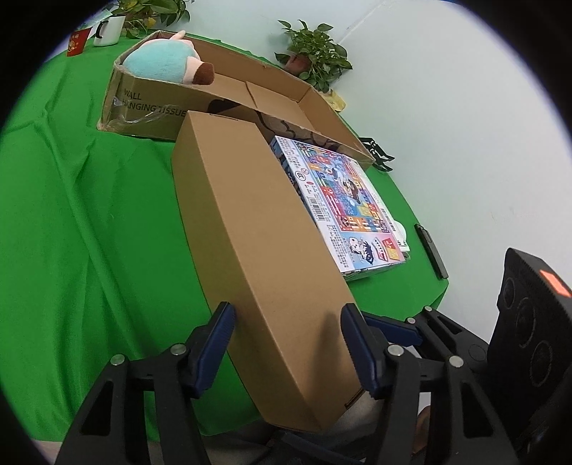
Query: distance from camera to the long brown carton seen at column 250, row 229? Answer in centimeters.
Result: Roughly 13.6 cm.
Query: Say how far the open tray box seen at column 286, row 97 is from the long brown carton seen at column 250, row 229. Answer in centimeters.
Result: Close to 56.4 cm.
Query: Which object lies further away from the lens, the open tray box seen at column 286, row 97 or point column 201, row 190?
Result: I'd go with the open tray box seen at column 286, row 97.
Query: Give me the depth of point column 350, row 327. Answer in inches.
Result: Roughly 3.9 in from the viewpoint.
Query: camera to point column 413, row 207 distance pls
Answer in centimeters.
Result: Estimated at 69.5 cm.
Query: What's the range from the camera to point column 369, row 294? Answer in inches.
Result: The camera is 11.0 in from point column 369, row 294.
